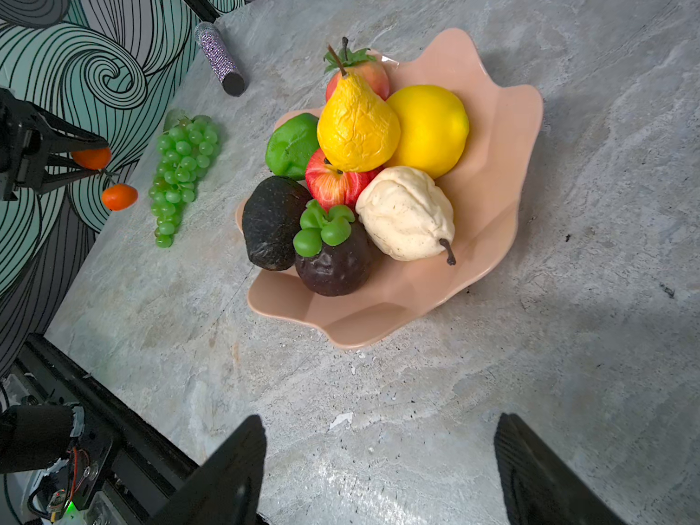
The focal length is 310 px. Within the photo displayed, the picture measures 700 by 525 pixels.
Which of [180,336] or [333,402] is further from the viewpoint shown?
[180,336]

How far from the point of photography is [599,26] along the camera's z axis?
241 mm

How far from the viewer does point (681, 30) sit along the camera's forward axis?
0.21 metres

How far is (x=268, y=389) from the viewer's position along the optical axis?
29.8 centimetres

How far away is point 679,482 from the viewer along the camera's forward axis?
0.14 m

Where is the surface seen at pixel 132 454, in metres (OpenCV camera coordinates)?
(-0.231, 0.192, 0.366)

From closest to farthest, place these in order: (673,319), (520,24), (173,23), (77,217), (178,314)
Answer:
(673,319) < (520,24) < (178,314) < (77,217) < (173,23)

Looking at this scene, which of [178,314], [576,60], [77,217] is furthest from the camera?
[77,217]

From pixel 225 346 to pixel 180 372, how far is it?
0.07 m

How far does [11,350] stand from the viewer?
612 millimetres

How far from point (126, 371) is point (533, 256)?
1.577ft

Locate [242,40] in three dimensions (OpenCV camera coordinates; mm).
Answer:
(-207, -409, 625)

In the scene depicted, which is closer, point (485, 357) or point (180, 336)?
point (485, 357)

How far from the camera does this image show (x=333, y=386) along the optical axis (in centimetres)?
26.4

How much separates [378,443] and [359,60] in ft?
0.91

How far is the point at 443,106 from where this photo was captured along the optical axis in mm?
213

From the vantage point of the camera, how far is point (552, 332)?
0.19 m

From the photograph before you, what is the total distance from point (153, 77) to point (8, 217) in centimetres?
36.6

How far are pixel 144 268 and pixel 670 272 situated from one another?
0.59 meters

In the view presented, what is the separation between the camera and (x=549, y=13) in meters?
0.27

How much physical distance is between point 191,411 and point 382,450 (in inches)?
8.52

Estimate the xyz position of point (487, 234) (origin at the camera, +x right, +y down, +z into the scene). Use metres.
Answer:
(0.085, -0.016, 0.185)
